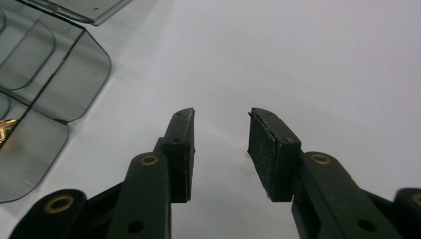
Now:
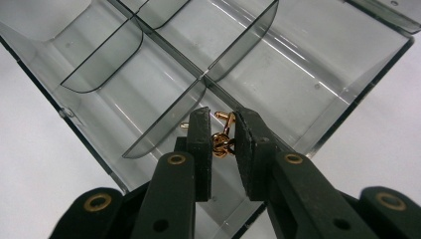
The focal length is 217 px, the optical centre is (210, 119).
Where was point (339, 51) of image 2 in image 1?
[108, 45]
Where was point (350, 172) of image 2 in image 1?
[120, 123]
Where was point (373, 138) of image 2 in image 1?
[133, 97]
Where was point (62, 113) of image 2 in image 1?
out of view
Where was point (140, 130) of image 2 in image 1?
out of view
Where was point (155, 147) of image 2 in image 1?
out of view
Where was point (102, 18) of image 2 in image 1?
out of view
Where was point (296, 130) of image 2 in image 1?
[81, 106]
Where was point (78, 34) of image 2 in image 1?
out of view
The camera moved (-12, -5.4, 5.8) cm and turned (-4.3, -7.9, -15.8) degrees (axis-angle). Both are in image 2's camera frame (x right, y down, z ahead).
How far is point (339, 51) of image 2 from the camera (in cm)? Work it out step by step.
Same point in image 1: (108, 45)
Lens distortion: small
Without the rotation = (108, 45) rotated by (4.3, 7.9, 15.8) degrees = (165, 10)
Parallax in x = 165 - 339 = -174 px
Pixels from centre = 165 - 210 = -45 px
Depth = (focal length * move right - pixels from centre * move ahead) / parallax = (217 * (-12) - (-45) * 5.8) / (-174) = (-2604 - (-261)) / (-174) = -2343 / (-174) = 13.5 cm
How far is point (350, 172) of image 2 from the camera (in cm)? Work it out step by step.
Same point in image 1: (120, 123)
Lens distortion: small
Without the rotation = (120, 123) rotated by (4.3, 7.9, 15.8) degrees = (157, 87)
Parallax in x = 157 - 350 = -193 px
Pixels from centre = 157 - 210 = -53 px
Depth = (focal length * move right - pixels from centre * move ahead) / parallax = (217 * (-12) - (-53) * 5.8) / (-193) = (-2604 - (-307.4)) / (-193) = -2296.6 / (-193) = 11.9 cm
